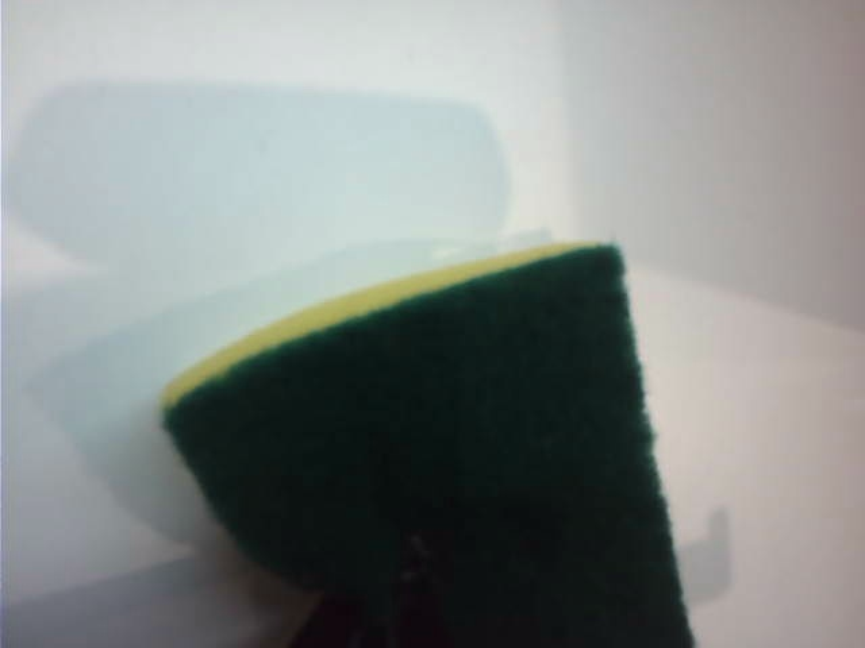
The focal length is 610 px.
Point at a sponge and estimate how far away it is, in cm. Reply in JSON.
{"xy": [446, 419], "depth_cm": 9.0}
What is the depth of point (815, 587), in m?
0.152
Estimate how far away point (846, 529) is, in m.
0.156
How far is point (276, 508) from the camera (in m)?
0.084
